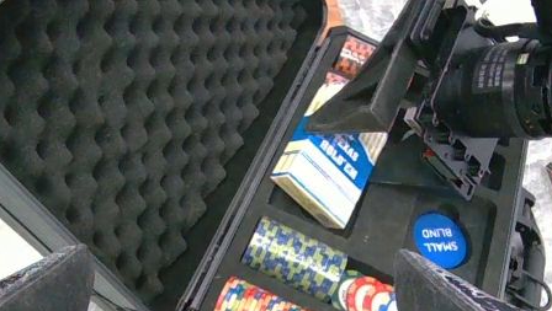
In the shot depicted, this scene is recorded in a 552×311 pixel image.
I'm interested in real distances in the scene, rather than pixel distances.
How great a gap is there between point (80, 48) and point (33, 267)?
19.2 centimetres

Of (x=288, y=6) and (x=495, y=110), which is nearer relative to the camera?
(x=495, y=110)

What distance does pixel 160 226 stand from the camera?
346mm

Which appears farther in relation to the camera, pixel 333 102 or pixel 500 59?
pixel 333 102

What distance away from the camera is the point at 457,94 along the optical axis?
0.320 metres

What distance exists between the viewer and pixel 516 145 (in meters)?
0.482

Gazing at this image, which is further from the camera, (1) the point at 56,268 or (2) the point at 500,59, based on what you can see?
(2) the point at 500,59

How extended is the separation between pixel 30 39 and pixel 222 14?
0.557ft

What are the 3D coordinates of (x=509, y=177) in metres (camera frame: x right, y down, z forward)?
(0.200, 0.020, 0.460)

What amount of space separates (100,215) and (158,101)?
0.084 meters

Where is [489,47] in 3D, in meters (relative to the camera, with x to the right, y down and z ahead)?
(0.126, -0.063, 0.321)

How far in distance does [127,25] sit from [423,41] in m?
0.178

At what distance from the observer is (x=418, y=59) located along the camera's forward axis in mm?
338

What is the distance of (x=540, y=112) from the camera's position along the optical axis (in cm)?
29.0

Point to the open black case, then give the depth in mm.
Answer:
(112, 85), 308 mm

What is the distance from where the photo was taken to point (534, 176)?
0.540 metres

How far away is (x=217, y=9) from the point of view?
0.394 metres

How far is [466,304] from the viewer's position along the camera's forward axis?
3.90 inches
